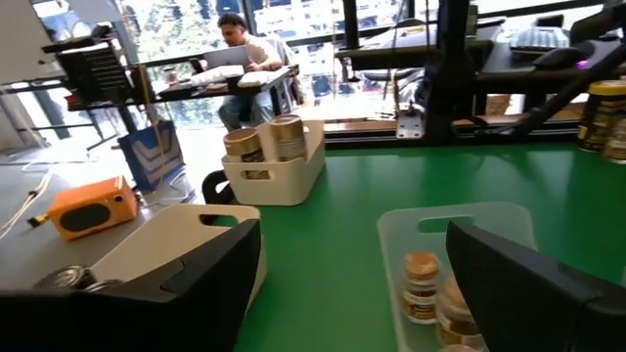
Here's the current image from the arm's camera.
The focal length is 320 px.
Of the tan-lidded jar at x=421, y=260 and the white bin at x=284, y=190, which has the smaller depth?
tan-lidded jar

Longest visible extent of the tan-lidded jar at x=421, y=260? (Unit: millimeters) Digits only.
65

Give me the range from the camera to the translucent tray at x=412, y=228. (Unit: millimeters) Digits only.
321

